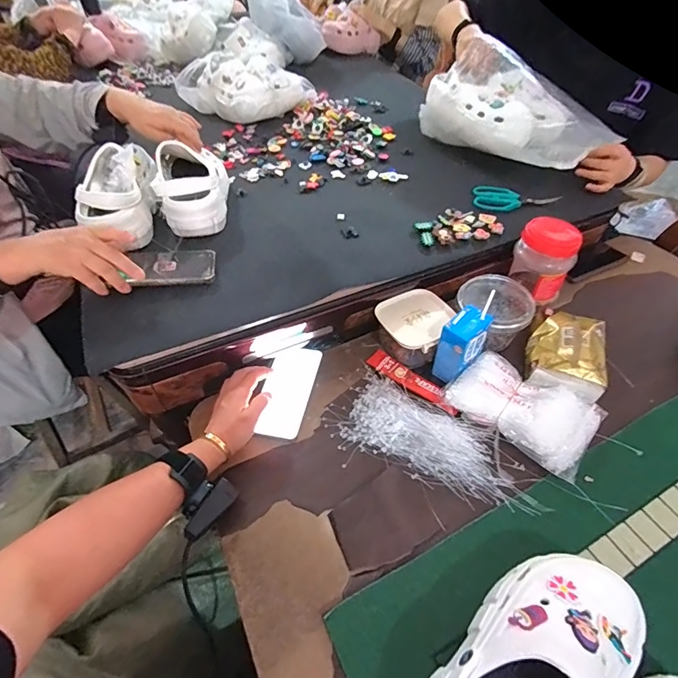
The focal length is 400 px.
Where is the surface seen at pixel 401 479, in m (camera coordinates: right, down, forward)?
(0.079, 0.177, 0.508)

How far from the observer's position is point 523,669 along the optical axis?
0.337 metres

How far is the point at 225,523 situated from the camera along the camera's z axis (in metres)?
0.485

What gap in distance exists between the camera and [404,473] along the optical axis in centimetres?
51.5

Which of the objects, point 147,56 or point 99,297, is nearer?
point 99,297

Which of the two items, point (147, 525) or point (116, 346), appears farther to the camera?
point (116, 346)

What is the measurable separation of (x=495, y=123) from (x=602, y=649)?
821 millimetres

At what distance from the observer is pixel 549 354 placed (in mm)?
599

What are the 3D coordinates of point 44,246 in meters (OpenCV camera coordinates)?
(-0.377, -0.118, 0.518)

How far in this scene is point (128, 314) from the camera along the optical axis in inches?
22.01

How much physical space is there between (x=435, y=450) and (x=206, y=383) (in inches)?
13.30

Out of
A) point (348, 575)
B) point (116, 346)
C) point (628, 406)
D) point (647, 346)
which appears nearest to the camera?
point (348, 575)

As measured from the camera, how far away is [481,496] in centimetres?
49.8

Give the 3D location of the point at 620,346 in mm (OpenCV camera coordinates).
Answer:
(464, 12, 664)

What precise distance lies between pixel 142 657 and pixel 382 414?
47.7 cm

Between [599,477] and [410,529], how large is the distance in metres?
0.256

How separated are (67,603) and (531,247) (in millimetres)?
736

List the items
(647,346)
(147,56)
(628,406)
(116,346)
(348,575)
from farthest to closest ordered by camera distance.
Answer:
(147,56) > (647,346) > (628,406) > (116,346) > (348,575)

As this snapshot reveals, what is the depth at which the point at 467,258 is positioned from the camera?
0.674 m

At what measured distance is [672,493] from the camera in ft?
1.635

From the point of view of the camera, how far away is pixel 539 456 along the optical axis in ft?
1.673

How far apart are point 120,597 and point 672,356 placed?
0.906 metres

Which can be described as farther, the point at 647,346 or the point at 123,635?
the point at 647,346
